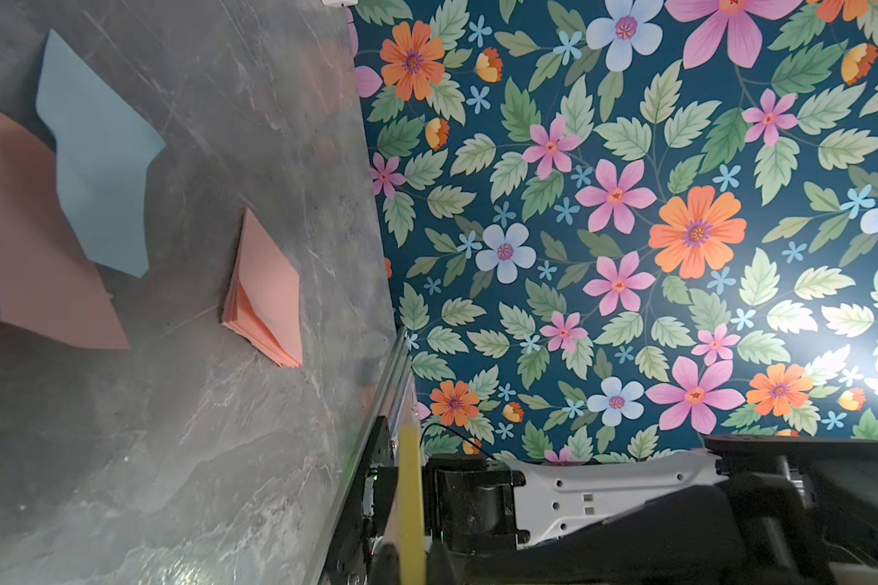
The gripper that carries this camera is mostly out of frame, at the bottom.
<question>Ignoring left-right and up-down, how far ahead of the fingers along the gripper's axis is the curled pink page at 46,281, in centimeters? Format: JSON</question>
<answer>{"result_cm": 7.5}</answer>
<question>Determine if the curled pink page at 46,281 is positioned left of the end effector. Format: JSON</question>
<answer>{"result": true}</answer>
